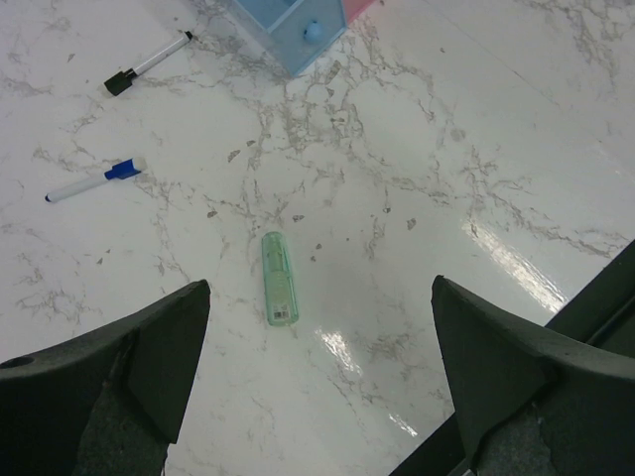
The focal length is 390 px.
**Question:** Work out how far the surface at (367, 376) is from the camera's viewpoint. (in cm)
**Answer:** approximately 33.9cm

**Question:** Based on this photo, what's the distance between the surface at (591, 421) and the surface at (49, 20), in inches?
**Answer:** approximately 23.0in

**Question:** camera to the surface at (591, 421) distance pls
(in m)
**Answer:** approximately 0.061m

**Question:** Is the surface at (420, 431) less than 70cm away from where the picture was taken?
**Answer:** yes

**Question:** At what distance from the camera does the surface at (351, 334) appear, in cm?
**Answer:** approximately 34.5cm

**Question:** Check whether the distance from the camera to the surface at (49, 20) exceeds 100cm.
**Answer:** no

